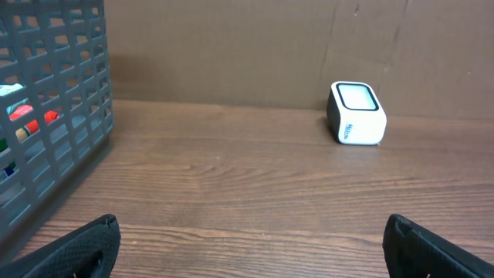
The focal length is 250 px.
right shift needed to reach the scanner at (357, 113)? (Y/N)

Y

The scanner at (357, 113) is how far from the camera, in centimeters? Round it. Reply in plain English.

Maybe 46 centimeters.

